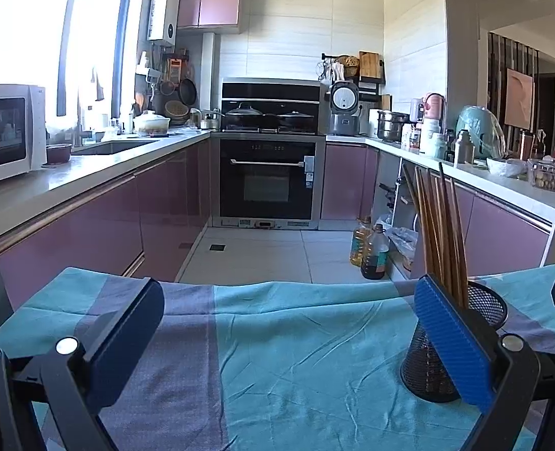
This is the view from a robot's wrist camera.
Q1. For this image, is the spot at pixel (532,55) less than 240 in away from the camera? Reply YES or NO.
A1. YES.

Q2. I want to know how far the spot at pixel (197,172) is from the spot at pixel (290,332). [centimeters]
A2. Approximately 198 cm.

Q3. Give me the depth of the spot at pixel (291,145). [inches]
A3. Approximately 95 in.

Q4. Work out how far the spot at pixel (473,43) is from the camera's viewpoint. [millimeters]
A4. Approximately 1484 mm.

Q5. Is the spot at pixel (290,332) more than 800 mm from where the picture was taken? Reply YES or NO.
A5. NO.

